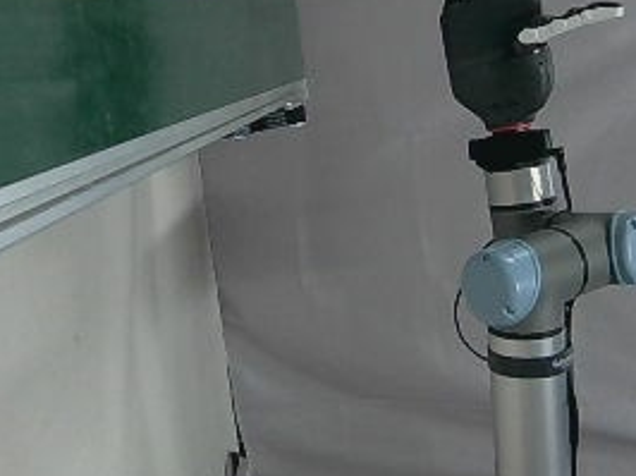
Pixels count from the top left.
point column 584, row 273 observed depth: 1.096 meters
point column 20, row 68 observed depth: 0.364 meters
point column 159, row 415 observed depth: 1.231 meters
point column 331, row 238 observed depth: 1.553 meters
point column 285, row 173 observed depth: 1.542 meters
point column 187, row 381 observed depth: 1.384 meters
